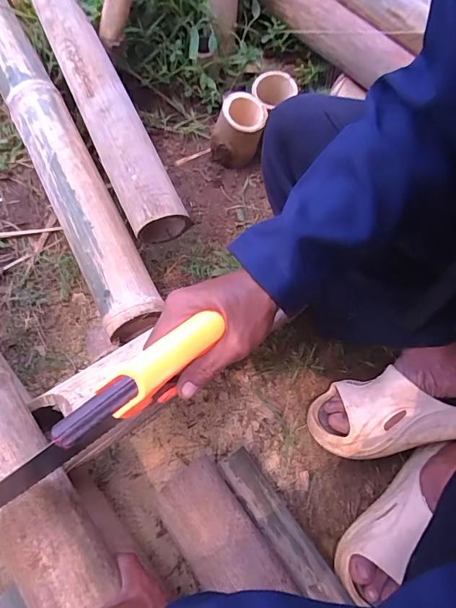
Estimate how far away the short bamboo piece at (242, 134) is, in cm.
74.5
